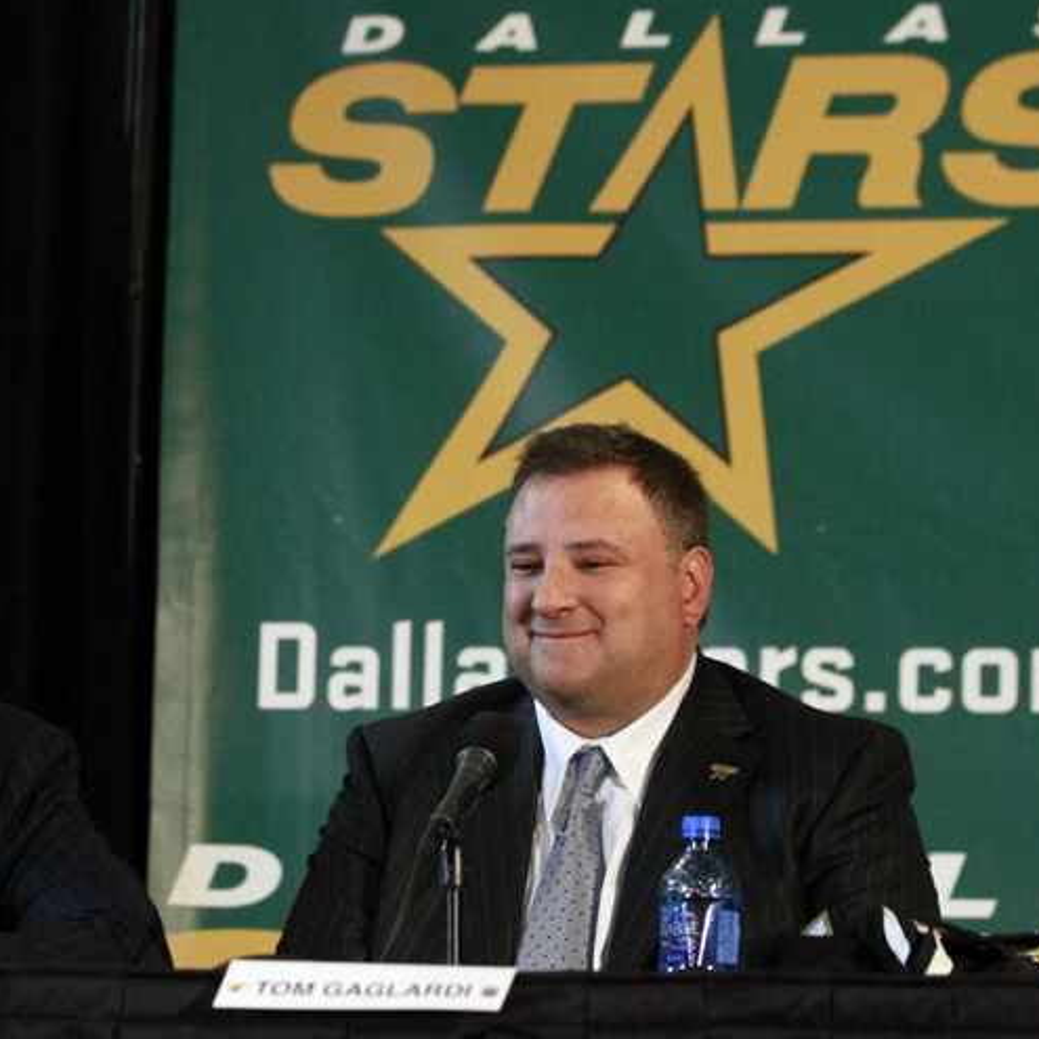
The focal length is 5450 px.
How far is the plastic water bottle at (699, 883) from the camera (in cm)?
709.8
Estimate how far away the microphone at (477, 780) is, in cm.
593.0
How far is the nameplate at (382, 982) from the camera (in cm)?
489.5
